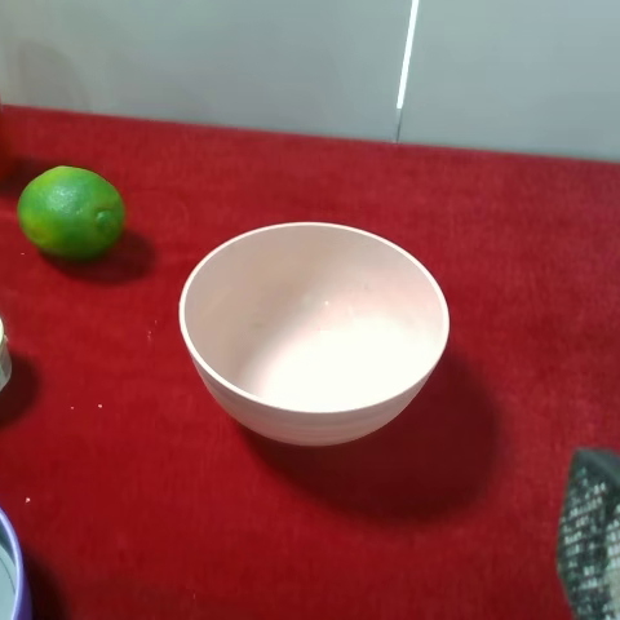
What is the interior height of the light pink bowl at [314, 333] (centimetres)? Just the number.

6.6

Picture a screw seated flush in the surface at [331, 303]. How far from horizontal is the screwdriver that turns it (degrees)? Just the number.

35

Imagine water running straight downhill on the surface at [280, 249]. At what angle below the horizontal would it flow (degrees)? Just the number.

76

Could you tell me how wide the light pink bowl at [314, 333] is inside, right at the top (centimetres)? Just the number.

14.1

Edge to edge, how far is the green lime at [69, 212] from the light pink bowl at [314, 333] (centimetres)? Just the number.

10.1

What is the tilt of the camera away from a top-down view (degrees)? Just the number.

45

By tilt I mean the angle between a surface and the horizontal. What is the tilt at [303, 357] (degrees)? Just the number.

6

